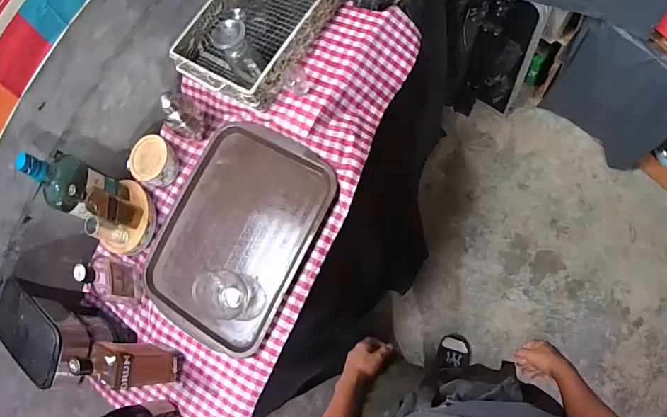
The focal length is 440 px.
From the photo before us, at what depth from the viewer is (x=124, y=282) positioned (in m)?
0.820

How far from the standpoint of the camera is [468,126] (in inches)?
59.15

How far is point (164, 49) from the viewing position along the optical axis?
85.0 cm

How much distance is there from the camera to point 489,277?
1.366 m

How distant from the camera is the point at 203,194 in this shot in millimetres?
882

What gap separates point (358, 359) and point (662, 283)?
3.899ft

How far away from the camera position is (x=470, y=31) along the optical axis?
109.7cm

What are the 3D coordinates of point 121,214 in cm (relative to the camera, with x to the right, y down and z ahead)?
(-42.0, 2.5, 78.5)

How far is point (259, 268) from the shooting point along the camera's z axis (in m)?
0.816

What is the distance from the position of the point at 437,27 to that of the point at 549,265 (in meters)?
0.871

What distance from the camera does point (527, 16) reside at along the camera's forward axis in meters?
0.999

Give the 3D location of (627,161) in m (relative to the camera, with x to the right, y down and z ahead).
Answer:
(1.044, -0.144, 1.301)

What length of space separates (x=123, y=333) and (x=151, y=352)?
18.9 cm

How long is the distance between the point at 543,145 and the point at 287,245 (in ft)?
3.479

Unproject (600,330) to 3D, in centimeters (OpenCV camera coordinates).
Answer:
(86.4, 44.7, 122.9)

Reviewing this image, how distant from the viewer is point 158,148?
2.761 feet
